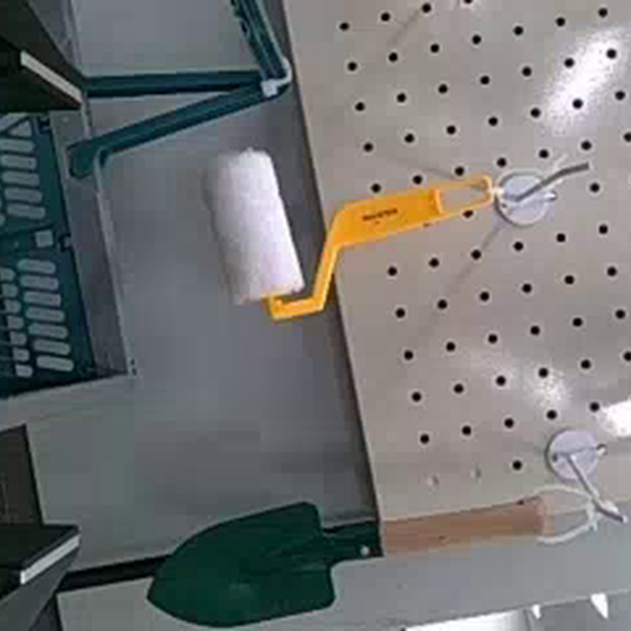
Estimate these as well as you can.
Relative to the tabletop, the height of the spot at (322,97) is 3cm.
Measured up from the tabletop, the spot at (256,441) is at 0cm.
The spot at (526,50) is 3cm above the tabletop.
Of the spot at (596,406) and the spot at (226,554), the spot at (596,406) is lower.
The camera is 42cm above the tabletop.
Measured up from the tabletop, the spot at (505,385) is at 3cm.
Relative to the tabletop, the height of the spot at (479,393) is 3cm.
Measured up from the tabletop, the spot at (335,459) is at 0cm.
